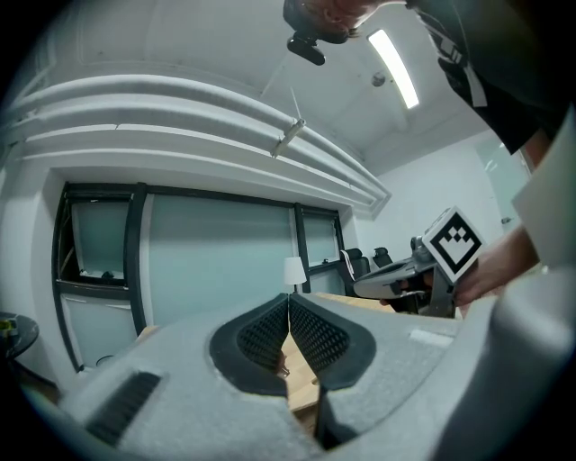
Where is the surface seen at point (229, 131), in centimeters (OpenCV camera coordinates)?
(-40.0, -66.8, 77.5)

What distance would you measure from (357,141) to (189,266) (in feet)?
11.473

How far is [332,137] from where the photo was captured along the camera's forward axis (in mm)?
2128

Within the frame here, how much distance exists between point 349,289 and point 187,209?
1.913 m

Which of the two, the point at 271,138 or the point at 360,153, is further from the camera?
the point at 360,153

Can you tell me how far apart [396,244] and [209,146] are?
10.096 feet

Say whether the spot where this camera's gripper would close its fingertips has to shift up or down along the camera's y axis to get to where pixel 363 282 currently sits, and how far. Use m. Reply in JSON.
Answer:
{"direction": "down", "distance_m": 0.032}

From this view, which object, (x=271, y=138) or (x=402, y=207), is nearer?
(x=271, y=138)

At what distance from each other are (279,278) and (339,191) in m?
1.457

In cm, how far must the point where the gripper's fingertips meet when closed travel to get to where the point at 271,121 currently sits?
100.0

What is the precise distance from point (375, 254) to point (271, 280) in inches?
69.91

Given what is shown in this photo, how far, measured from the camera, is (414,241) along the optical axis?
0.166 metres

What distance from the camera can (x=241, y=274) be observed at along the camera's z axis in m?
1.239

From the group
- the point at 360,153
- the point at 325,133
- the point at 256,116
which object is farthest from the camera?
the point at 360,153

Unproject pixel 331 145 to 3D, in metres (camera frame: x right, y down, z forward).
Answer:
(0.376, -0.727, 1.042)

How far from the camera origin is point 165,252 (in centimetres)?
89.2

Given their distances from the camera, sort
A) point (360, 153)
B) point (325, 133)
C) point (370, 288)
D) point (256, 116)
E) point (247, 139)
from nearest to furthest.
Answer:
point (370, 288) < point (256, 116) < point (247, 139) < point (325, 133) < point (360, 153)

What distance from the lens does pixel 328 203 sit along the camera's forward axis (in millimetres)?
1804

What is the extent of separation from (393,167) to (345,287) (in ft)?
8.124

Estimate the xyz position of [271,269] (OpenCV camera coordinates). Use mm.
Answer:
(-183, 441, 1430)

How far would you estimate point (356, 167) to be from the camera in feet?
4.464

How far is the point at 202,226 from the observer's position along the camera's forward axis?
1119 millimetres

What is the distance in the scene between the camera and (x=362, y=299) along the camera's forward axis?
85.3cm

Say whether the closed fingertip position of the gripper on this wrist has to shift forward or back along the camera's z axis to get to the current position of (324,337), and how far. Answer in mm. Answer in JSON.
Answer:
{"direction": "back", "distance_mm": 43}

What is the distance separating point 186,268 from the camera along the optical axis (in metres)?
0.972

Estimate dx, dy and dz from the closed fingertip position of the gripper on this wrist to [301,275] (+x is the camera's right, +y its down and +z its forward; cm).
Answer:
(8.2, 25.7, 75.6)

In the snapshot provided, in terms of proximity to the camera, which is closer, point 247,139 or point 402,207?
point 247,139
